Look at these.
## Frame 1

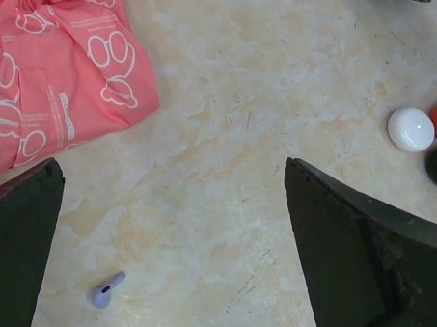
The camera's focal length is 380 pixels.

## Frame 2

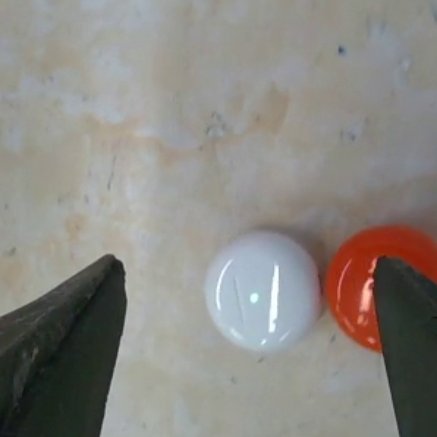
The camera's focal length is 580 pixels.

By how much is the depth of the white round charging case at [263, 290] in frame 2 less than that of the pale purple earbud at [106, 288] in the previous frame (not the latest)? 8.0 cm
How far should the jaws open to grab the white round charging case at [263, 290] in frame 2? 4.7 cm
